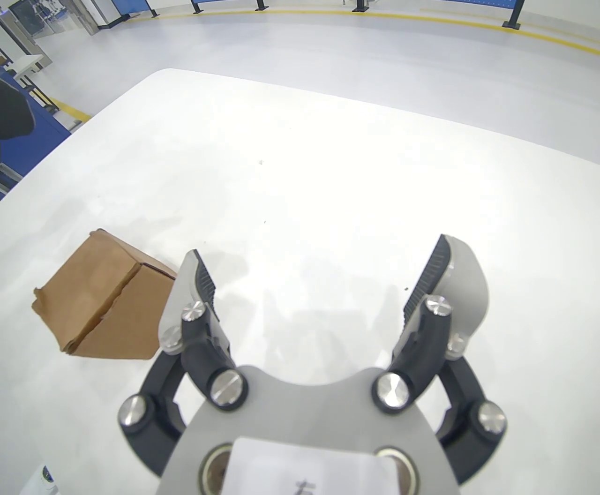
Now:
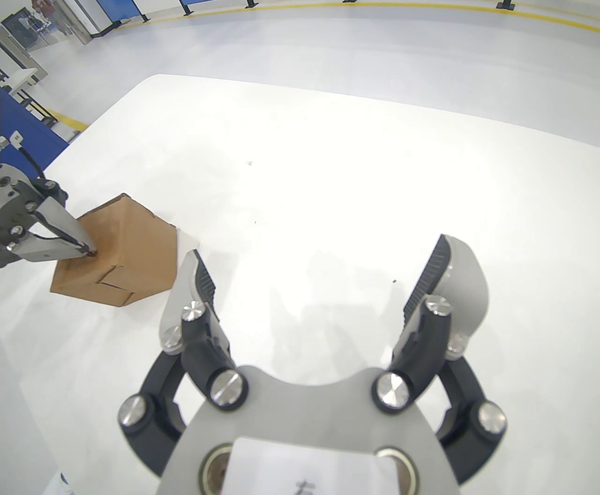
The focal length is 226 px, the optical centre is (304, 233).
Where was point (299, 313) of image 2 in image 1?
[295, 317]
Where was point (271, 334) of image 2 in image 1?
[266, 337]
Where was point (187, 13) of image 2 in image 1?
[197, 11]
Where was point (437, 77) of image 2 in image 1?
[440, 90]
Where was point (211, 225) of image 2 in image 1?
[211, 224]
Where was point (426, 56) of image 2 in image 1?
[430, 70]
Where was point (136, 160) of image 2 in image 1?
[138, 154]
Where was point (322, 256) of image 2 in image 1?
[321, 261]
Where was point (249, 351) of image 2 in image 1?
[243, 353]
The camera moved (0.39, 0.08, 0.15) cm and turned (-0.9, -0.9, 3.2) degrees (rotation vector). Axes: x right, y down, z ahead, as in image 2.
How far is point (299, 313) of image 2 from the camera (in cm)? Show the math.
In image 1: (295, 317)
Lens distortion: small
Without the rotation = (295, 317) rotated by (0.9, 0.9, -3.2) degrees = (303, 313)
Parallax in x = 303 - 299 = 4 px, too small to triangulate
Depth by eye ~ 21.3 cm
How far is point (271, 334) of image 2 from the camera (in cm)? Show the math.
In image 1: (266, 337)
Lens distortion: small
Without the rotation = (266, 337) rotated by (0.9, 0.9, -3.2) degrees = (276, 334)
Parallax in x = 276 - 271 = 5 px, too small to triangulate
Depth by eye ~ 20.8 cm
